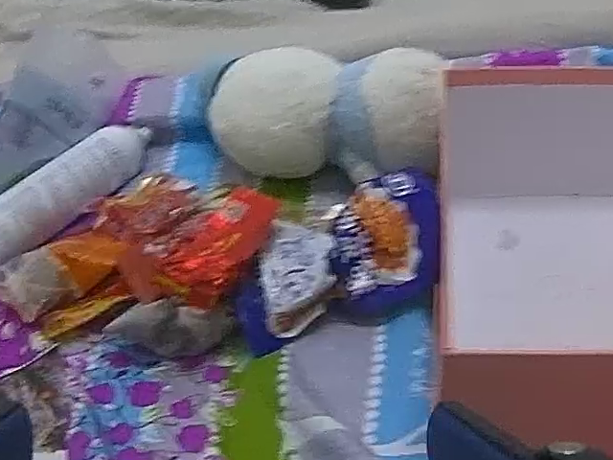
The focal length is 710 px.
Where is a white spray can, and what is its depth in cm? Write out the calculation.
Pixel: (52, 195)
Endpoints: (39, 167), (73, 218)
Span in the image = √((73 - 39)² + (218 - 167)²) = 61 px
Actual span ≈ 5.6 cm
Distance from the camera = focal length × actual span / span in the image = 710 × 5.6 / 61 = 65.2 cm
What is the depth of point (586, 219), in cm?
51.7
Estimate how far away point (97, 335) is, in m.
0.51
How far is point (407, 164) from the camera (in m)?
0.57
